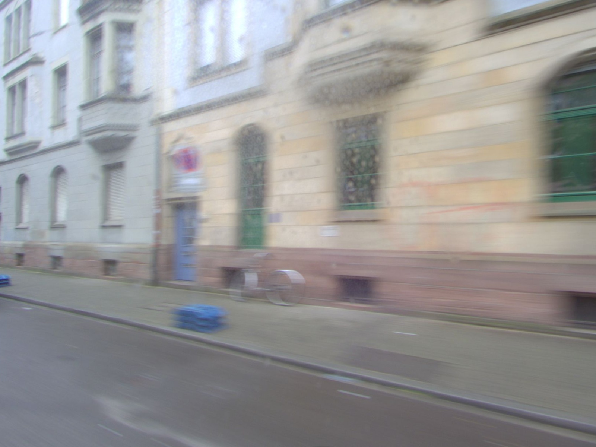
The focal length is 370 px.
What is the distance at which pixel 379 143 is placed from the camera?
7.04 m

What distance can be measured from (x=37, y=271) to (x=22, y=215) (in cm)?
344

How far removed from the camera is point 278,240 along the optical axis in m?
8.12

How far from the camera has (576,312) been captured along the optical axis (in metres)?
10.1

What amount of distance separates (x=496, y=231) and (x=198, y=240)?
22.6 ft

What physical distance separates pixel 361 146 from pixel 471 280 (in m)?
3.22

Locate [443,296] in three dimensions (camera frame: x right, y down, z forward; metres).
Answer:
(2.43, 1.17, 5.92)

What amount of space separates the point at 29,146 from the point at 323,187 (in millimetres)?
14530

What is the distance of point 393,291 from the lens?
6446 millimetres

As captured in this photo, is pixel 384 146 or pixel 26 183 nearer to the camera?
pixel 384 146

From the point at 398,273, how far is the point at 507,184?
2246 millimetres

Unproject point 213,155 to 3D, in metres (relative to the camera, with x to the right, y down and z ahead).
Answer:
(-2.13, -1.65, 9.50)

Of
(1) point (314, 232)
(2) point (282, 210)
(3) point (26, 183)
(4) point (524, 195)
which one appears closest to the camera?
(4) point (524, 195)

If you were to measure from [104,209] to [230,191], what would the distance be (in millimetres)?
5987

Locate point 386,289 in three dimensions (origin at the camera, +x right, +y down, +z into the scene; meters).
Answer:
(1.61, 1.16, 6.53)

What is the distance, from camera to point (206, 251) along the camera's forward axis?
945 centimetres

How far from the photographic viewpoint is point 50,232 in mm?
14921

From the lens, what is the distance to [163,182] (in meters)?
10.7

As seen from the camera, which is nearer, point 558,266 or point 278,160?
point 558,266

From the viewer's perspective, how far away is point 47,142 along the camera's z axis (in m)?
15.3

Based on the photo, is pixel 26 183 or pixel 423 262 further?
pixel 26 183

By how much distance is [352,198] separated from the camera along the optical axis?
10.9 metres

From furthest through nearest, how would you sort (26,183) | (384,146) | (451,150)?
(26,183) → (384,146) → (451,150)
